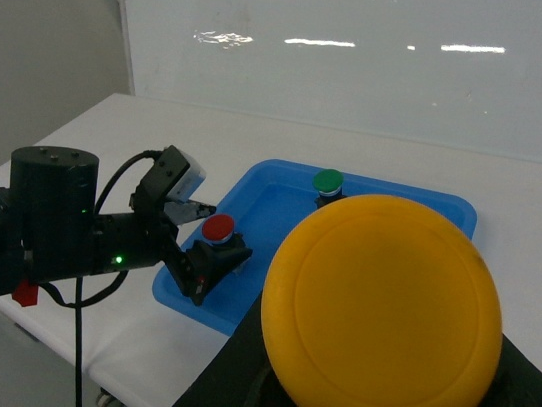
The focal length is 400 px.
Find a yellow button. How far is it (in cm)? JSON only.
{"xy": [382, 302], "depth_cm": 6.4}
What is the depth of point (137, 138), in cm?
80.8
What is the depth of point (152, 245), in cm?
36.4
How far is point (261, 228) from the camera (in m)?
0.55
